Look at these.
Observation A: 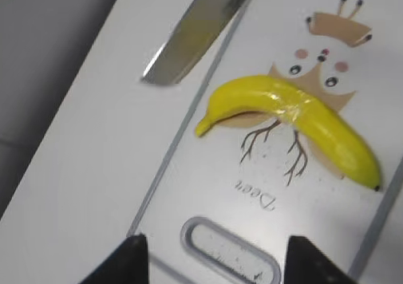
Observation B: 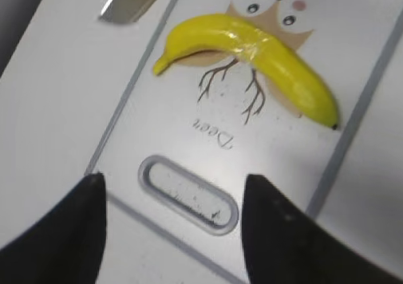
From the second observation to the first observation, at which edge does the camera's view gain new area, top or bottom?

Top

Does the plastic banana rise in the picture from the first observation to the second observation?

Yes

